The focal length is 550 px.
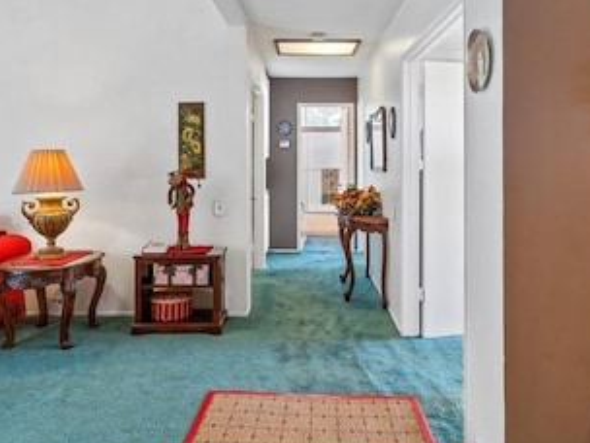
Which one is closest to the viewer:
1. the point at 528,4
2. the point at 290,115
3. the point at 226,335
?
the point at 528,4

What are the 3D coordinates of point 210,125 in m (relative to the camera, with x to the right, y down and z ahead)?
(-0.68, -0.79, 4.42)

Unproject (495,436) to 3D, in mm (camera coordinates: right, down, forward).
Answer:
(747, 785, 2131)

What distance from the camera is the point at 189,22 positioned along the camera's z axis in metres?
4.31

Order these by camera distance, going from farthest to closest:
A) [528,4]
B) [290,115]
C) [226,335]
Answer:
[290,115]
[226,335]
[528,4]

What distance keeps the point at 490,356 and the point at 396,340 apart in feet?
5.74

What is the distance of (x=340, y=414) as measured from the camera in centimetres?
280

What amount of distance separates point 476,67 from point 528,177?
0.51 m

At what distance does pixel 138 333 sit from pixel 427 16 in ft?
9.50

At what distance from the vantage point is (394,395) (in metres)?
3.03

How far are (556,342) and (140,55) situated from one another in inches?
144

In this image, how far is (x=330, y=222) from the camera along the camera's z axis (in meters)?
9.51

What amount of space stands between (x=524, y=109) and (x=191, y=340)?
2.81 metres

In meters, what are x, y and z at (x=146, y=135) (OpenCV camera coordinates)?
(-1.20, -0.71, 4.45)

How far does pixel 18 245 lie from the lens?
4277mm

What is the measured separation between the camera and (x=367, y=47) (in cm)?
550

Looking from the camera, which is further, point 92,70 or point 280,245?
point 280,245

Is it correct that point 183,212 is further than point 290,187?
No

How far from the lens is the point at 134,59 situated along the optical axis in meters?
4.36

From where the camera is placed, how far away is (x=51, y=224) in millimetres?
4036

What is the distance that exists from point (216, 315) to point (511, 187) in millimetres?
2623

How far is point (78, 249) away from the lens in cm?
450

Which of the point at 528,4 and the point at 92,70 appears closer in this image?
the point at 528,4
